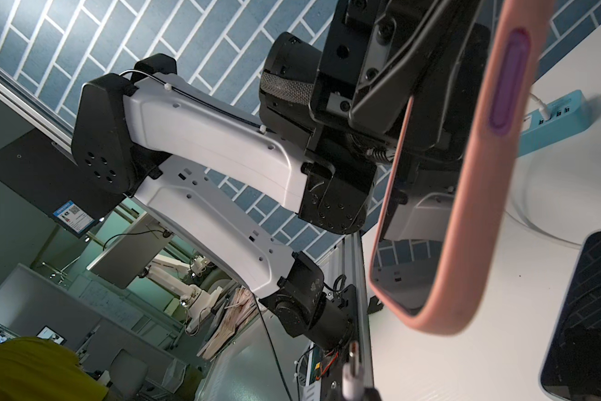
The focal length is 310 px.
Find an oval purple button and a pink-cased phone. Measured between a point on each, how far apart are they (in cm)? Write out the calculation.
Oval purple button: pixel (516, 55), depth ~ 6.6 cm
Pink-cased phone: pixel (449, 309), depth ~ 6.7 cm
Offset across the image ~ 5.3 cm
Depth offset = 6.7 - 6.6 = 0.1 cm
Distance = sqrt(offset across the image**2 + depth offset**2) = sqrt(5.3**2 + 0.1**2) = 5.3 cm
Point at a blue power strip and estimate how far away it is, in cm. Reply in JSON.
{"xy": [568, 121], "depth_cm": 38.9}
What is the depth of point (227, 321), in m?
0.874
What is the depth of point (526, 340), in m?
0.278
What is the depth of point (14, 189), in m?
0.656
